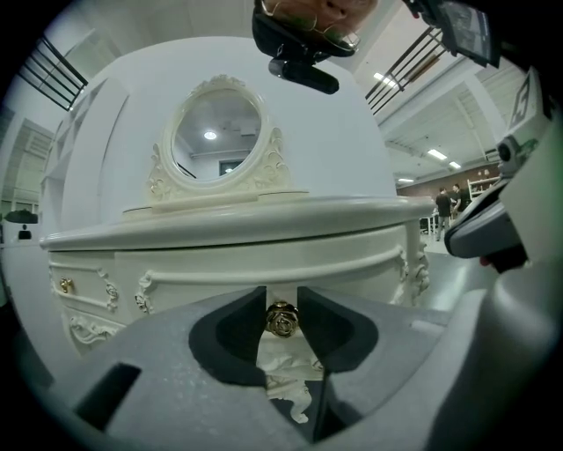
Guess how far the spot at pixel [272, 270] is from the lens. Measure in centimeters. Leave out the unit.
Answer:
11.6
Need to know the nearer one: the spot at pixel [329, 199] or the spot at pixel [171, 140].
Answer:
spot at pixel [329, 199]
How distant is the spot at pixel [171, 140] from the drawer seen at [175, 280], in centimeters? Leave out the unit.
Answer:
73.6
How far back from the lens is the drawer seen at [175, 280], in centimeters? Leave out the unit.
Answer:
11.0
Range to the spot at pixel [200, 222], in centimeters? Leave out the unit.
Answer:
11.0
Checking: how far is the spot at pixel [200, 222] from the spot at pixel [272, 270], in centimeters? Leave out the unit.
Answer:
7.9
